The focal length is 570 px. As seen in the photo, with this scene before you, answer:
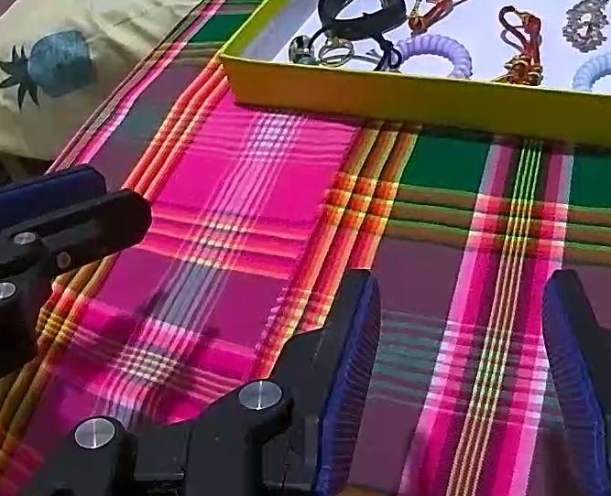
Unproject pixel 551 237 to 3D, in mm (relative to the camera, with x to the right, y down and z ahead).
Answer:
(98, -3, 211)

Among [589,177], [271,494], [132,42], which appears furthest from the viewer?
[132,42]

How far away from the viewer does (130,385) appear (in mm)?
228

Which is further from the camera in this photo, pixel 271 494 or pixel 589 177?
pixel 589 177

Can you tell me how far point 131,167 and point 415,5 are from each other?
0.202 metres

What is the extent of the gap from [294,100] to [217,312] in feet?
0.404

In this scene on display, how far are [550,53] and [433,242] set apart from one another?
136mm

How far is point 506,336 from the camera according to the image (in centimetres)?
19.3

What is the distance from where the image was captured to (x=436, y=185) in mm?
244

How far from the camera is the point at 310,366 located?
0.097 meters

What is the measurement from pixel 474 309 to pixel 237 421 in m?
0.140

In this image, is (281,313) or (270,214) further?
(270,214)

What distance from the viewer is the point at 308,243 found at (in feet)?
0.808

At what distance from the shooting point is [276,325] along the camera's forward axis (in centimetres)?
22.6

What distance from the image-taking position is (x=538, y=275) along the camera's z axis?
0.666ft

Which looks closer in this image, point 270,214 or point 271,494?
point 271,494

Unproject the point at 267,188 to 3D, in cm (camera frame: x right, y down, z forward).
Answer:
(-1.9, -2.9, 27.5)

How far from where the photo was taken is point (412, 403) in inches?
7.47

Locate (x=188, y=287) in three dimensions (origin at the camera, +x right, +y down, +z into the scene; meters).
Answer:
(-0.053, 0.019, 0.252)

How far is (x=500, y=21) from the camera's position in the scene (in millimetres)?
299

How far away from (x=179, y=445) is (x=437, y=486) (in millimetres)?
112

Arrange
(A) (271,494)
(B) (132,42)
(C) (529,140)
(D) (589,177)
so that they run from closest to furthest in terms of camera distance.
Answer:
(A) (271,494), (D) (589,177), (C) (529,140), (B) (132,42)

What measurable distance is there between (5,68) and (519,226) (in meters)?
0.745
